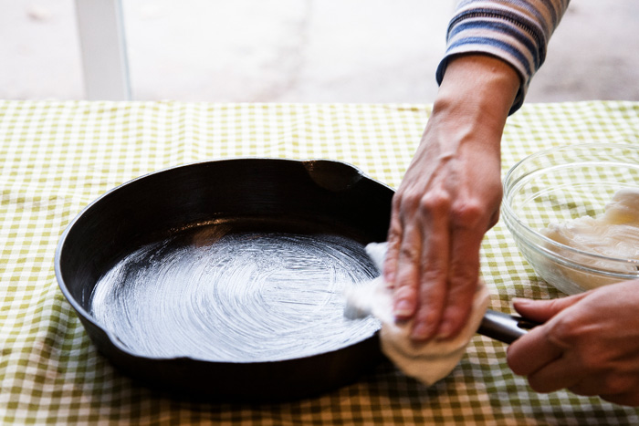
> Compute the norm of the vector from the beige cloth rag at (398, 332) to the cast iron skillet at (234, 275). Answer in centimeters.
17.8
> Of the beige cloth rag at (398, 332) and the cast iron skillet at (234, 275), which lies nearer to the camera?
beige cloth rag
